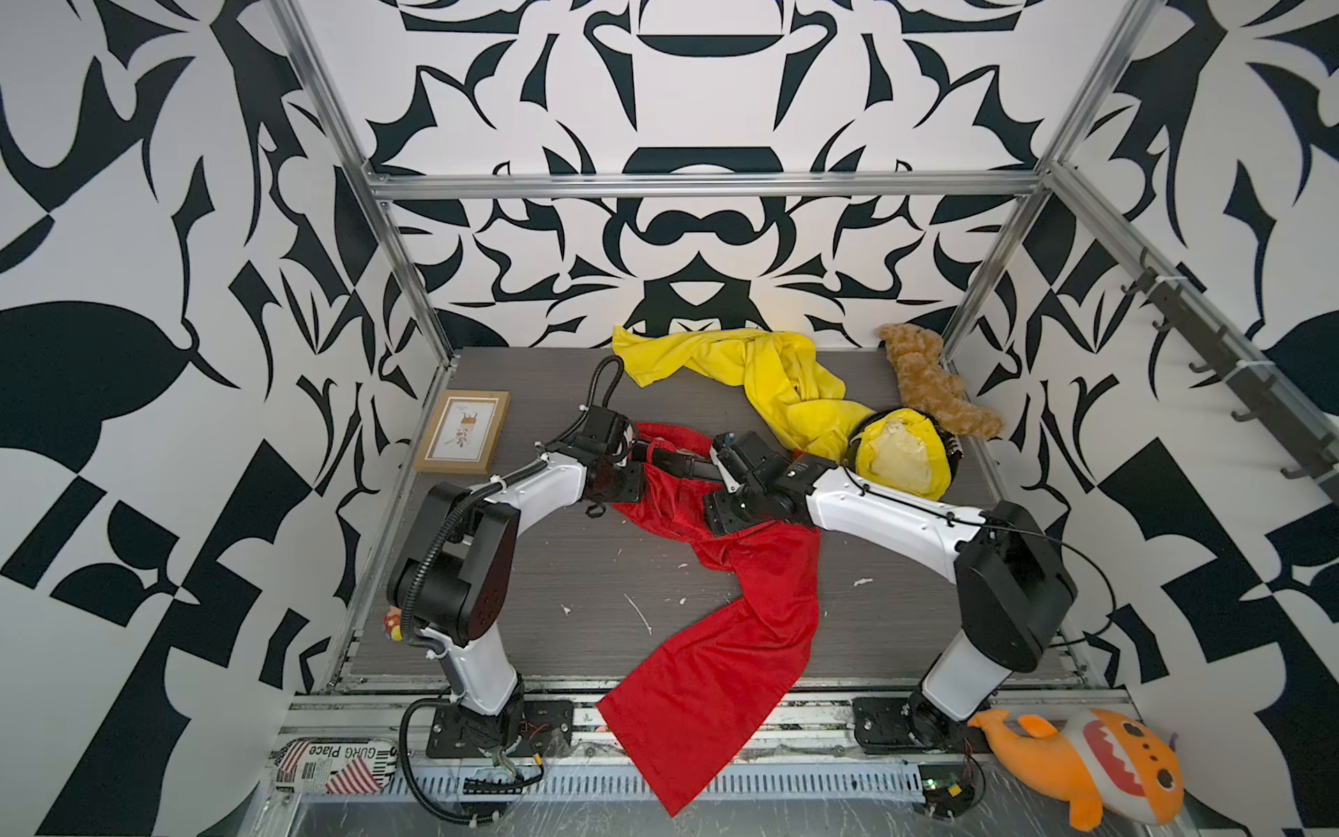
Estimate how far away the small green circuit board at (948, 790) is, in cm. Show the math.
Opposite edges: (923, 791), (974, 788)
True size ≈ 6.7 cm
Size in the image = sqrt((974 - 923)^2 + (791 - 788)^2) = 51 px
Focal length ≈ 530 px
Depth = focal length * true size / size in the image = 530 * 6.7 / 51 = 69.6 cm
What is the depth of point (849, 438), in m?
1.008
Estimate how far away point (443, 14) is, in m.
0.757
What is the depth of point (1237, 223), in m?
0.625
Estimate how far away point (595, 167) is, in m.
0.935
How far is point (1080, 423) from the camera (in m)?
0.868
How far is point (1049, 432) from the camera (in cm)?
94.3
